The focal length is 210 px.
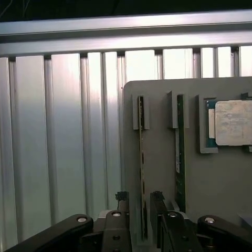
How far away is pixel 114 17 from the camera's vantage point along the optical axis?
0.721ft

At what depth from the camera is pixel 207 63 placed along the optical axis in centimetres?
21.9

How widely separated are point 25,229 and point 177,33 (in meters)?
0.272

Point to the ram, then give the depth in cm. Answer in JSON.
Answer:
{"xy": [142, 153], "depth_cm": 20.6}

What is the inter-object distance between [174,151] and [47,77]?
15.8 centimetres

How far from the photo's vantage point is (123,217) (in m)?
0.101

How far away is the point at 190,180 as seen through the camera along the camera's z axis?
0.696 ft

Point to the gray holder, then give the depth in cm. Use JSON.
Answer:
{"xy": [219, 178], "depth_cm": 21.1}

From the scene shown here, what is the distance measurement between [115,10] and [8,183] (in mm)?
1024

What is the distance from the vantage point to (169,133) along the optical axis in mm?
213

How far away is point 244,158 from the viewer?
8.28 inches

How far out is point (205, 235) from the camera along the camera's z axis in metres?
0.093

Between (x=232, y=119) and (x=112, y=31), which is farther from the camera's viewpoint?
(x=112, y=31)

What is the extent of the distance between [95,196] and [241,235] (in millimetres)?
164

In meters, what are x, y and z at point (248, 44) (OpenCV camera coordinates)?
(0.128, -0.085, 0.217)

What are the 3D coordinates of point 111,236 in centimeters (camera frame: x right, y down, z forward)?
(-0.6, 4.5, 8.2)

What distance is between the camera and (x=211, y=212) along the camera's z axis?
0.696 ft

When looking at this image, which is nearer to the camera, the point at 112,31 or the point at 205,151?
the point at 205,151

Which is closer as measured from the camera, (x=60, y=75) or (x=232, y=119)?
(x=232, y=119)
